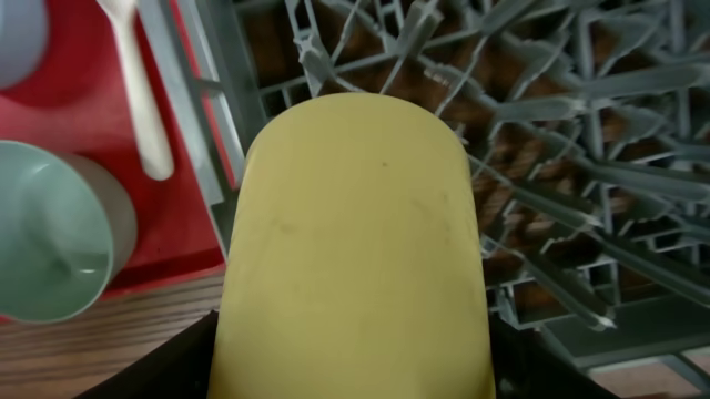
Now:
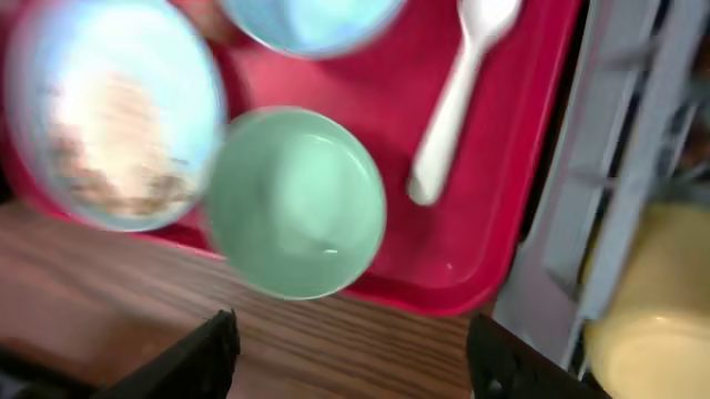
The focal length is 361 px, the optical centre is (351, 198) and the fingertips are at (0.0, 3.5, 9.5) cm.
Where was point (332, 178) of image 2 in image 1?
[76, 193]
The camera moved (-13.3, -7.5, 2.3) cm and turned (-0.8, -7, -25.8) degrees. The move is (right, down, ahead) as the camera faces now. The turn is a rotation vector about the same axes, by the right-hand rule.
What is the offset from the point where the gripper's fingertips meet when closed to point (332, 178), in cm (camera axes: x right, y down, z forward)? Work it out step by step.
Match in image 1: (76, 193)
Lens distortion: small
With the camera's turn undone = (76, 193) rotated by (0.8, 7, 25.8) degrees = (166, 88)
Disparity in x = 166 - 332 = -166 px
Pixels from centre = 166 - 351 = -185 px
Depth = (focal length · move right - pixels from centre · move ahead) / disparity = (361 · (-13.3) - (-185) · 2.3) / (-166) = (-4801.3 - (-425.5)) / (-166) = -4375.8 / (-166) = 26.4 cm
Right of the camera = (x - centre x) · depth / focal length = (332 - 351) · 26.4 / 361 = -1.4 cm
Down from the camera = (y - centre y) · depth / focal length = (178 - 198) · 26.4 / 361 = -1.5 cm
Offset = (right, down, depth) - fingertips = (-1.4, -1.5, 26.4) - (0.0, 3.5, 9.5) = (-1.4, -5.0, 16.9) cm
Would the fingertips close on that exact spot? no
